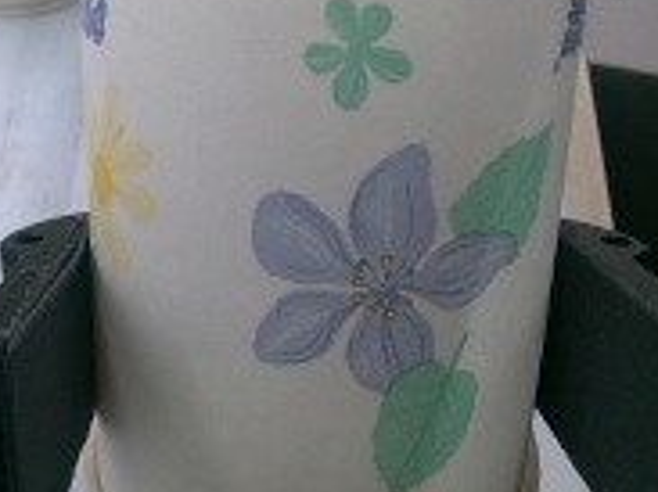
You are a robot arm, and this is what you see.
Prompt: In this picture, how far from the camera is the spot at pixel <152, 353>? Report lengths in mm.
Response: That's 81 millimetres.

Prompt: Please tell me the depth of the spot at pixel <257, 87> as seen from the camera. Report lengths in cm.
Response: 6.6 centimetres.

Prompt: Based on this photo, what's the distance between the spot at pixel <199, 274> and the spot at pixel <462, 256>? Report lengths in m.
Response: That's roughly 0.025 metres.

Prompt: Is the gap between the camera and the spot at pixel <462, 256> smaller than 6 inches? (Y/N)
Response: Y

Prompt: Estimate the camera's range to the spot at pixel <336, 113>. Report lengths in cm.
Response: The depth is 6.6 centimetres.

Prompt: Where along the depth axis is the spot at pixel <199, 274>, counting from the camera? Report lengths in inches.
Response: It's about 2.9 inches away.

